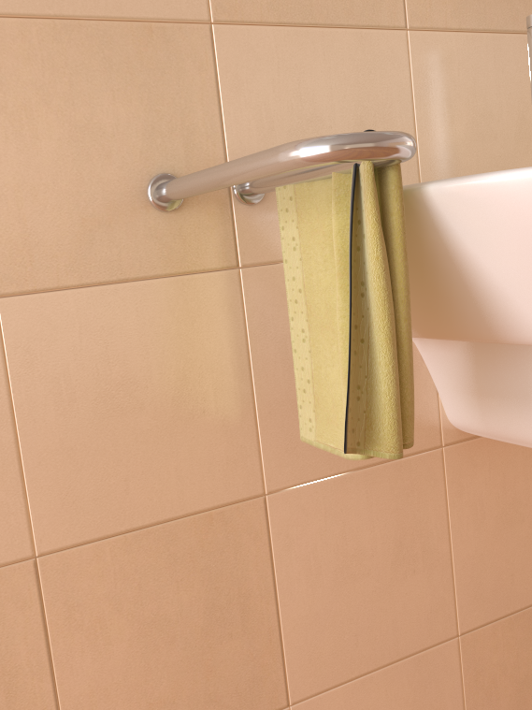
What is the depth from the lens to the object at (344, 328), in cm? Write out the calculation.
Opposite edges: (336, 172), (357, 457)
Real size across the line of sight ≈ 28.0 cm
Apparent size = √((357 − 336)² + (457 − 172)²) = 286 px
Focal length ≈ 830 px
Distance from the camera = focal length × real size ÷ apparent size = 830 × 28.0 ÷ 286 = 81.3 cm
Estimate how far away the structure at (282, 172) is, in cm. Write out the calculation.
Opposite edges: (151, 202), (413, 138)
Real size across the line of sight ≈ 25.1 cm
Apparent size = √((413 − 151)² + (202 − 138)²) = 270 px
Distance from the camera = focal length × real size ÷ apparent size = 830 × 25.1 ÷ 270 = 77.2 cm
